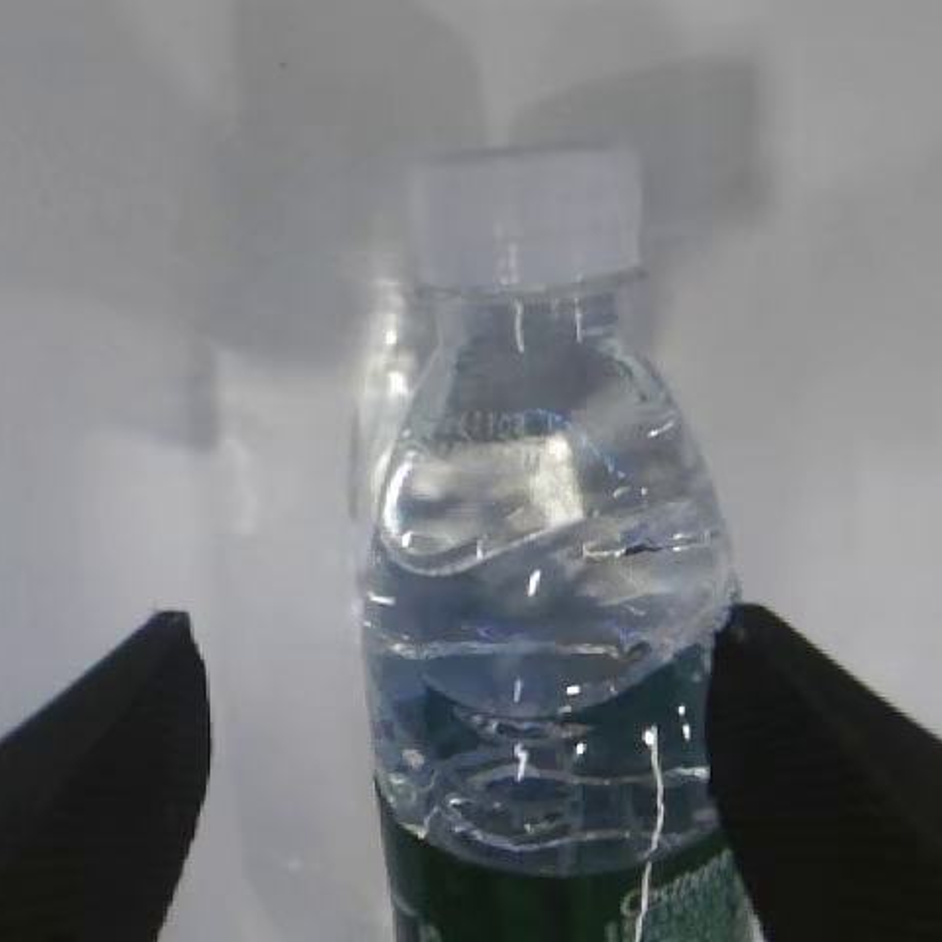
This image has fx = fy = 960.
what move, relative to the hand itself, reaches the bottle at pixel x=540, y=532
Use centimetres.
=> 1.2 cm to the right, 0.5 cm up and 1.6 cm forward
